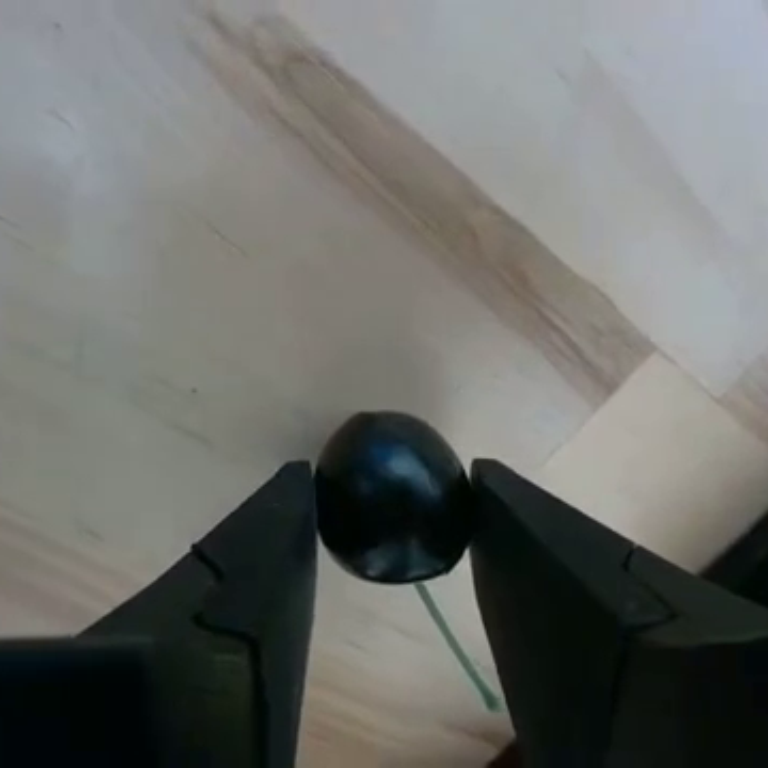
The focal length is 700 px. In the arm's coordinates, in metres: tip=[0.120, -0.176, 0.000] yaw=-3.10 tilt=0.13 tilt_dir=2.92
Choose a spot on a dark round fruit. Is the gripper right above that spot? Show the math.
Dark round fruit: at (389, 496)
Spot straight below the gripper: (408, 500)
Gap right in the image ≈ -0.005 m
Gap up in the image ≈ 0.006 m
Image right, in the arm's axes = (cos(yaw), sin(yaw)) = (cos(-3.10), sin(-3.10)) = (-0.999, -0.042)
Image up, in the arm's axes = (-sin(yaw), cos(yaw)) = (0.042, -0.999)
Move = gap right * image right + gap up * image up = -0.005 * (-0.999, -0.042) + 0.006 * (0.042, -0.999) = (0.005, -0.006) m
New position = tip + move = (0.120, -0.176) + (0.005, -0.006) = (0.125, -0.182) m
Length of the move = sqrt(0.005^2 + (-0.006)^2) = 0.008 m
Lined up (within 0.02 m)? 0.008 < 0.02, so yes
